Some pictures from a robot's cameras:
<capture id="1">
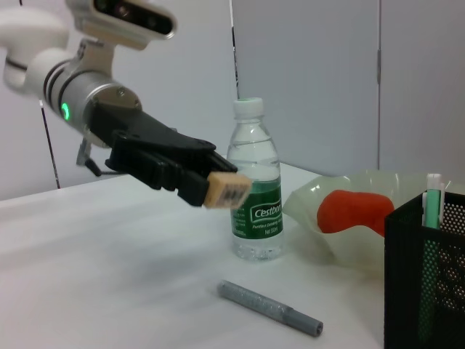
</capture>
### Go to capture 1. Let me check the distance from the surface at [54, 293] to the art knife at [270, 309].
around 23.4 centimeters

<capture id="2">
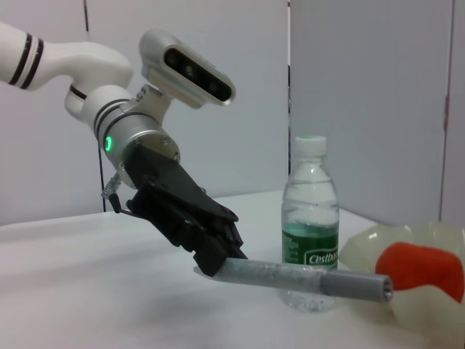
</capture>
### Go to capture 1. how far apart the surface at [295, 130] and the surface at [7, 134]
around 53.3 centimeters

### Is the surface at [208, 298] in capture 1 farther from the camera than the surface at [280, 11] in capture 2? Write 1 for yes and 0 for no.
0

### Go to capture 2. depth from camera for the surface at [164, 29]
around 85.1 centimeters

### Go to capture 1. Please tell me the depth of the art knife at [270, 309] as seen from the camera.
around 38.3 centimeters

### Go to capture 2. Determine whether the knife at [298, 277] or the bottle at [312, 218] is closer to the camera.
the knife

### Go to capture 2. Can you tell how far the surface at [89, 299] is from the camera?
around 49.4 centimeters

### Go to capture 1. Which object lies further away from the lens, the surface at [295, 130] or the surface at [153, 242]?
the surface at [295, 130]

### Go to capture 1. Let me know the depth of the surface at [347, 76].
around 69.7 centimeters

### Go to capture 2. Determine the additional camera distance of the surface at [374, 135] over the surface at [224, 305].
around 26.5 centimeters

